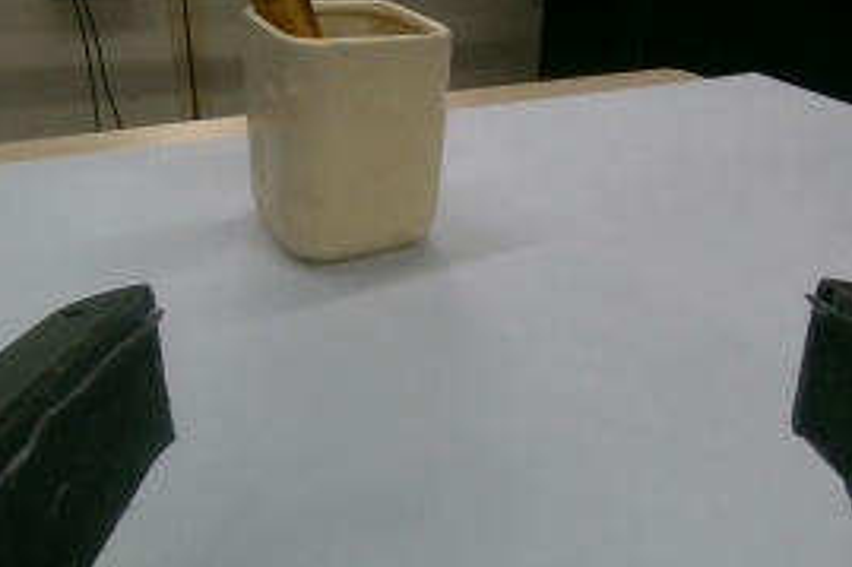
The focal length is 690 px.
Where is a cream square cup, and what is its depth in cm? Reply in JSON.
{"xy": [343, 90], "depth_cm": 29.1}
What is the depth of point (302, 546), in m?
0.204
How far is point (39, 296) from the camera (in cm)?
30.4
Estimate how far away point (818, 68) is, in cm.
121.7
